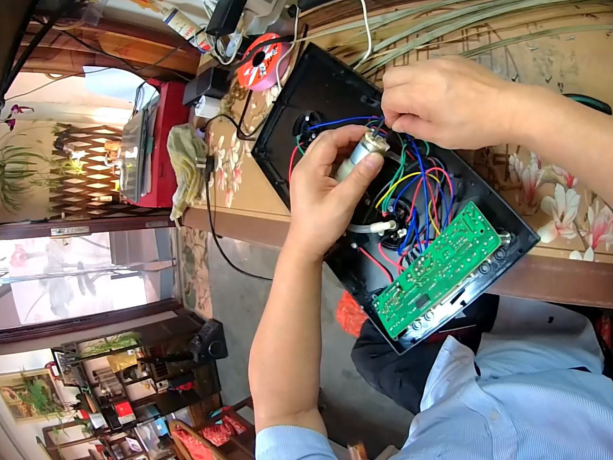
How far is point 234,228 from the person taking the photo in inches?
20.65

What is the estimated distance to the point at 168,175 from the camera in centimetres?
62.9

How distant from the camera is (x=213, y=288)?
2.021m

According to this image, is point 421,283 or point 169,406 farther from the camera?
point 169,406

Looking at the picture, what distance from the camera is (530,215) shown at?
0.720 ft

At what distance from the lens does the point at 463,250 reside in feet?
0.704

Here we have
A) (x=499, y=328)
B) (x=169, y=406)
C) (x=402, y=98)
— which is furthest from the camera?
(x=169, y=406)

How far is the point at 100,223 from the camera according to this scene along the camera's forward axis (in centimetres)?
165.8

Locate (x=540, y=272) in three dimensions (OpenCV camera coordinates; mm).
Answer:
(227, 46, 217)

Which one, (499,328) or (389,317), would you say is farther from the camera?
(499,328)

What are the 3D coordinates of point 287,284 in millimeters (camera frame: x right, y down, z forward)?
(-20, 55, 293)

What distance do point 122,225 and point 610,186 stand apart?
1992 millimetres

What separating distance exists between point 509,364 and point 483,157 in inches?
11.05

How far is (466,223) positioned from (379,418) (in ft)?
4.304

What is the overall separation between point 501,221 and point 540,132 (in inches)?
3.69

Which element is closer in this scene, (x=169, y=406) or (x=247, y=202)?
(x=247, y=202)

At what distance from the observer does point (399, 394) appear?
541 mm

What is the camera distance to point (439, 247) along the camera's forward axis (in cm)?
23.7

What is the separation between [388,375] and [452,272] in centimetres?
45.1

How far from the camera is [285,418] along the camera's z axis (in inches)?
10.97

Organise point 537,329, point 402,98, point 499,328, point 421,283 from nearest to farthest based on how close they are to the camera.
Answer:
point 402,98, point 421,283, point 537,329, point 499,328

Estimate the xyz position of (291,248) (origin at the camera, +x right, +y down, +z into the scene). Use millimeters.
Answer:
(-16, 19, 292)

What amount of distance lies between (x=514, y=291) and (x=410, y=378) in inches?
14.45
